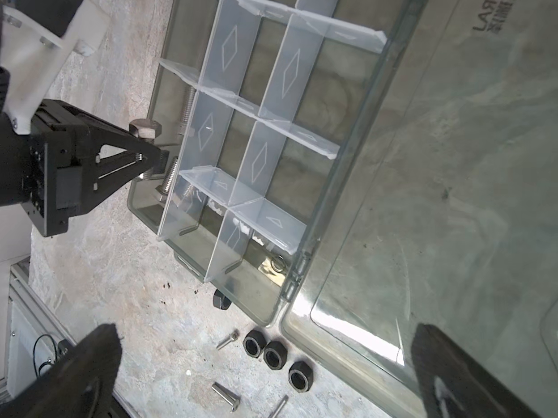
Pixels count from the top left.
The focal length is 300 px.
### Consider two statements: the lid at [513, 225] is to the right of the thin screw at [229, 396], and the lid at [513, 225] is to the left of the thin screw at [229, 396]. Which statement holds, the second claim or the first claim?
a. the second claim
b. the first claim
b

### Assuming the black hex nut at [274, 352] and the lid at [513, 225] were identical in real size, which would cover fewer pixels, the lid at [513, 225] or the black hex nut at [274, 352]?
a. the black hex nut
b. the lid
a

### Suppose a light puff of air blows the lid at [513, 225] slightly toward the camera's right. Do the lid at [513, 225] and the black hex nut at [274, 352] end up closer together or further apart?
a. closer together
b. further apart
b

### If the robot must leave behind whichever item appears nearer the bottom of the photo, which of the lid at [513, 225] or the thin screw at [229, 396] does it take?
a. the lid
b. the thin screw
a

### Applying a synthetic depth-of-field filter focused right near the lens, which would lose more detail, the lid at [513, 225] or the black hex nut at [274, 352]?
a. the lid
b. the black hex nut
b

